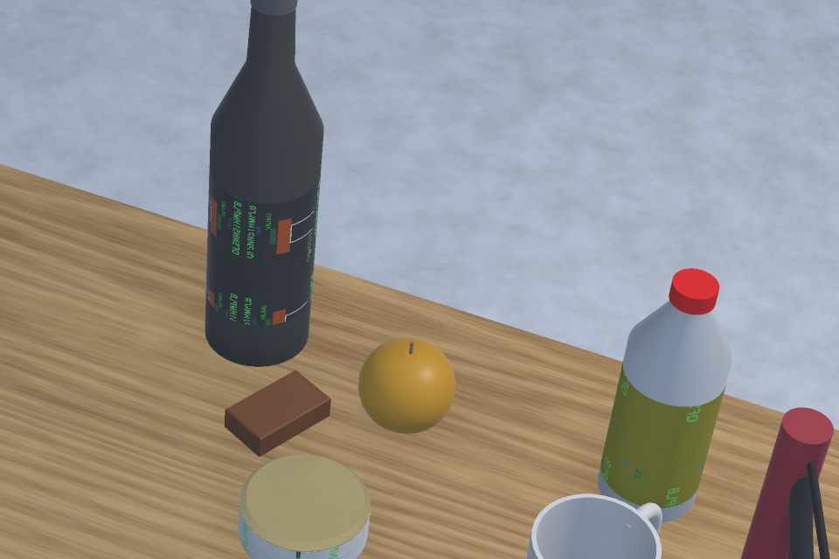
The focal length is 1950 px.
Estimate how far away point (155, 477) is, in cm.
130.9
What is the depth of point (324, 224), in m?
2.532
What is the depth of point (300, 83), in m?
1.279
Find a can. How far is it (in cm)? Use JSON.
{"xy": [303, 510], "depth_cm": 125.1}
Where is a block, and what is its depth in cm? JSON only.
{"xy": [277, 413], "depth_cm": 133.9}
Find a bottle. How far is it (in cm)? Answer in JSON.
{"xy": [668, 400], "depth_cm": 124.5}
